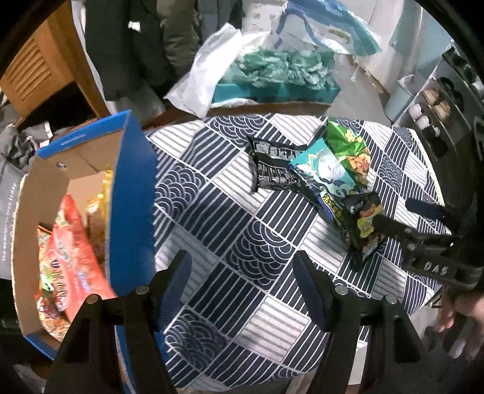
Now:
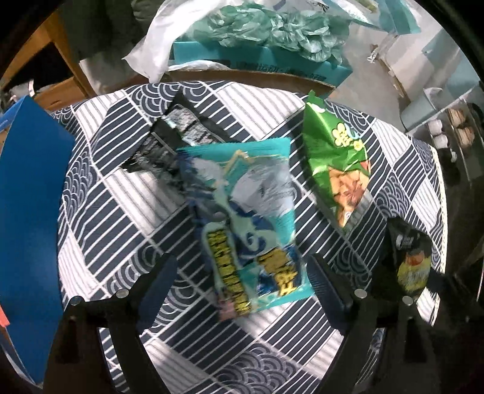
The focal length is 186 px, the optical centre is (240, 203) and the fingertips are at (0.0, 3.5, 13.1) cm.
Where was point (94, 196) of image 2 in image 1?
[205, 193]
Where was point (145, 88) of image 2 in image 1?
[219, 119]
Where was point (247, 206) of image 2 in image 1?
[328, 178]
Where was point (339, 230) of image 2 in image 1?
[362, 187]
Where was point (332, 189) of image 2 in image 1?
[352, 166]
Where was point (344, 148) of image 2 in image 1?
[353, 143]
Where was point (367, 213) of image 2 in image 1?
[375, 182]
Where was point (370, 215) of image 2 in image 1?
[377, 183]
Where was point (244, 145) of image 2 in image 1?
[309, 151]
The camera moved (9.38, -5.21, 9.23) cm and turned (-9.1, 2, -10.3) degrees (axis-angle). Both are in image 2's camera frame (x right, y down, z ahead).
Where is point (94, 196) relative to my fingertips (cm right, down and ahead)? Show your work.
Same point in image 1: (205, 193)
Lens distortion: too large to triangulate
Depth ~ 13.8 cm
Right of the camera ~ -14.1 cm
Down from the camera ~ -0.7 cm
Offset = (right, down, depth) - fingertips = (-14.1, -0.7, 13.8) - (0.0, 3.5, 13.1) = (-14.1, -4.2, 0.7) cm
Would closing now pinch that exact spot? no
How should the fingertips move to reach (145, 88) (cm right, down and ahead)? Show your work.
Same point in image 1: (219, 119)
Lens distortion: too large to triangulate
Depth ~ 16.2 cm
Right of the camera ~ -10.9 cm
Down from the camera ~ -13.3 cm
Offset = (right, down, depth) - fingertips = (-10.9, -13.3, 16.2) - (0.0, 3.5, 13.1) = (-10.9, -16.8, 3.1) cm
Would closing now pinch that exact spot? no
